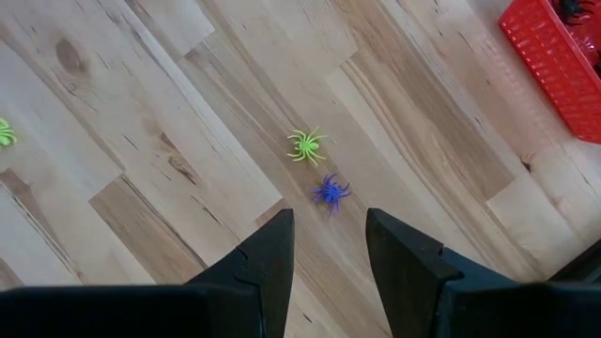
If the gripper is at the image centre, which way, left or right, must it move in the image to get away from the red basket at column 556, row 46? left
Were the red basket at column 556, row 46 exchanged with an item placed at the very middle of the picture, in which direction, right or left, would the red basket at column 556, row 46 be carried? left
